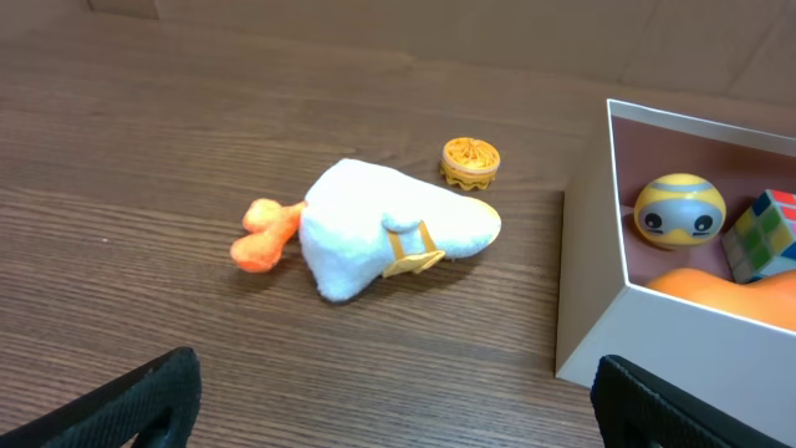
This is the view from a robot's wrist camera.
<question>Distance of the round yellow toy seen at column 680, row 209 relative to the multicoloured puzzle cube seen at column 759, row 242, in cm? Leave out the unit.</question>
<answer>6.5</answer>
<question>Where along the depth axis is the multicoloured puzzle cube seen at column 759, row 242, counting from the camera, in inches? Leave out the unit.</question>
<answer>11.6</answer>
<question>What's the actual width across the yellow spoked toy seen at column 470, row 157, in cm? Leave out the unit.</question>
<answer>4.8</answer>
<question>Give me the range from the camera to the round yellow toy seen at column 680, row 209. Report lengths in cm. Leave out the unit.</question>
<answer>29.1</answer>
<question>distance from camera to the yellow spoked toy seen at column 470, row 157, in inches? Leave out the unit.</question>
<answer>14.1</answer>
